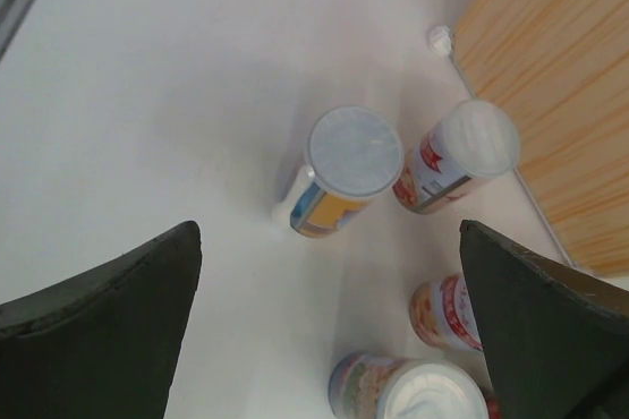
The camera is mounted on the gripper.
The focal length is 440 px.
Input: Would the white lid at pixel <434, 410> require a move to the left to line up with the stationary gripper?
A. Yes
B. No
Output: A
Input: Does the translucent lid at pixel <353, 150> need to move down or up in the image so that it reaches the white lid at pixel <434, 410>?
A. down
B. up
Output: A
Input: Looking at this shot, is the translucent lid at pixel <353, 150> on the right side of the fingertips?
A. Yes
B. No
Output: A
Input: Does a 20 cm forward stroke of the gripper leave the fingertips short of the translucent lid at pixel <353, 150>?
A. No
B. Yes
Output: A
